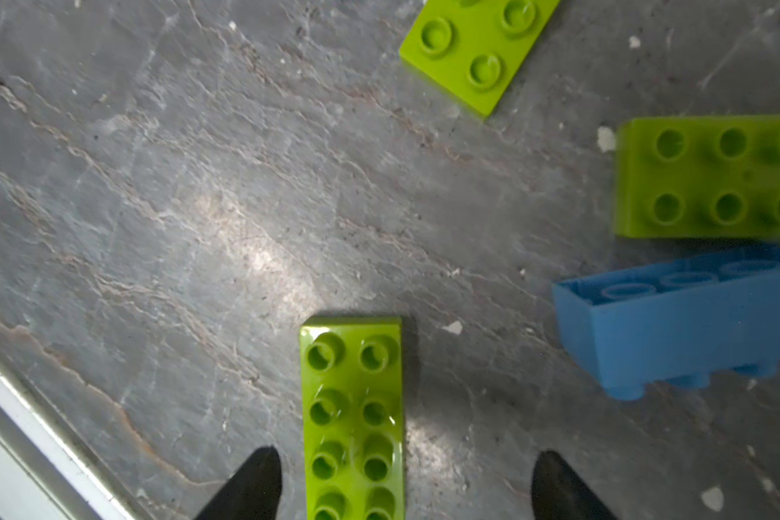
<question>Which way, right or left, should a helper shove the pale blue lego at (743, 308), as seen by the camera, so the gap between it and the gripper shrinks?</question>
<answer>left</answer>
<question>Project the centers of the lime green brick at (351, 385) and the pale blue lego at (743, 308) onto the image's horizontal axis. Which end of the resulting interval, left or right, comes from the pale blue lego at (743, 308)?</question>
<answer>right</answer>
